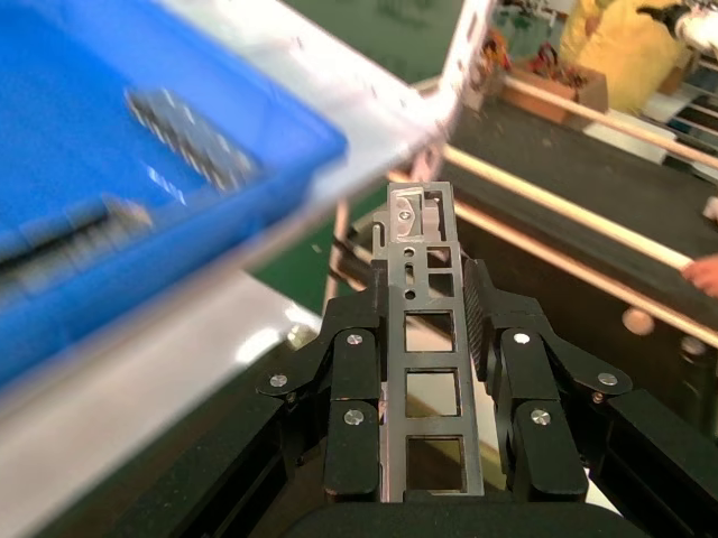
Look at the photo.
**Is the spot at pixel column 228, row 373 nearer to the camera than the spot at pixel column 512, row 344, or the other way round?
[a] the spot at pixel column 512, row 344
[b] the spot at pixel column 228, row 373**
[a] the spot at pixel column 512, row 344

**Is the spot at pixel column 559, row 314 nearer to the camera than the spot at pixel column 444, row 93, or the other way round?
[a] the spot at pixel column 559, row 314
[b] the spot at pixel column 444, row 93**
[b] the spot at pixel column 444, row 93

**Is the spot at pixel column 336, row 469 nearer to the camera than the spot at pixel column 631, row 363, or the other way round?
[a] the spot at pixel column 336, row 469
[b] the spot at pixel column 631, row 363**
[a] the spot at pixel column 336, row 469

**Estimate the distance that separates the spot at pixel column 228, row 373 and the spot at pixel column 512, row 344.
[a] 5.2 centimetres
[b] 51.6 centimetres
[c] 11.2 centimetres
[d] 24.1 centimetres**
[b] 51.6 centimetres

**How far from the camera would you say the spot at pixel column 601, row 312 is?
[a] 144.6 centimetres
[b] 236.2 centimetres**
[a] 144.6 centimetres

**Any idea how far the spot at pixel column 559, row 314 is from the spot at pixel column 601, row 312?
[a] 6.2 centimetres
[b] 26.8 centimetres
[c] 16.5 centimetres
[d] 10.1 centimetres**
[c] 16.5 centimetres

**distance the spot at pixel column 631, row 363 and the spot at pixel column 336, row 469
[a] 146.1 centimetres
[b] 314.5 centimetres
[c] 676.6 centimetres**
[a] 146.1 centimetres

